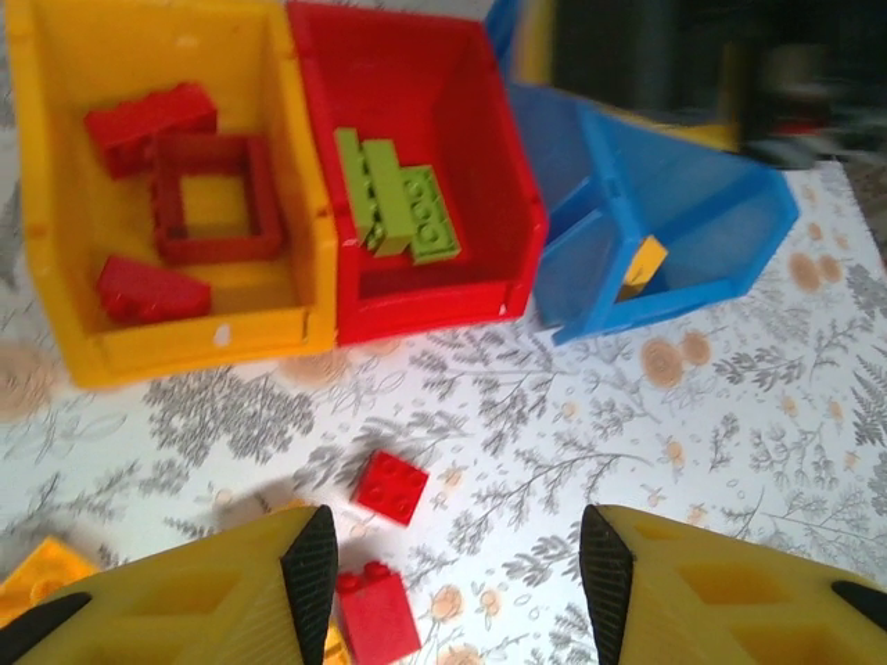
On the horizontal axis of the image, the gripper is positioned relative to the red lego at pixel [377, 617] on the right.
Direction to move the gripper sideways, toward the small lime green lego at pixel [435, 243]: left.
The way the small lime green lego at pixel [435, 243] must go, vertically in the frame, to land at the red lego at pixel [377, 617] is down.
